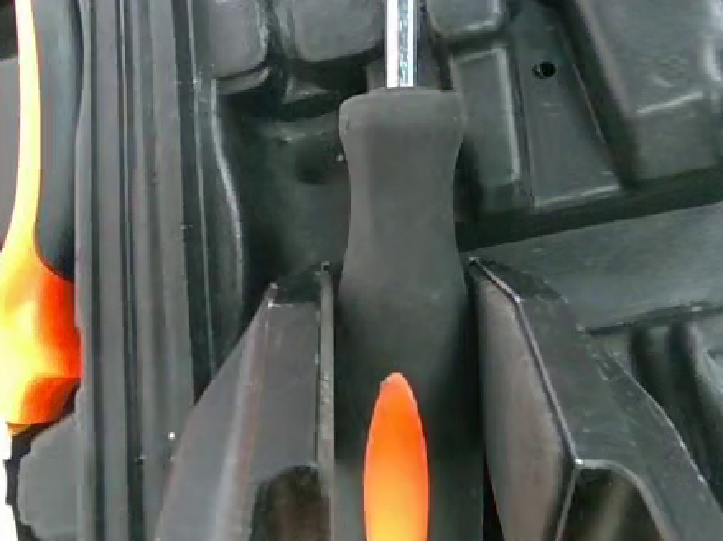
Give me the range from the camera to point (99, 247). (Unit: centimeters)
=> Close to 10.5 cm.
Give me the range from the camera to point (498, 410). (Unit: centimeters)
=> Close to 8.1 cm.
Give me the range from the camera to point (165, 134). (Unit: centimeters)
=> Close to 10.9 cm.
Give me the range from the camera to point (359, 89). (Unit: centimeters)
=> Close to 11.2 cm.
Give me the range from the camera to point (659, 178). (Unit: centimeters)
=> Close to 9.5 cm.
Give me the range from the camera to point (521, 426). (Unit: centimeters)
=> Close to 7.2 cm.
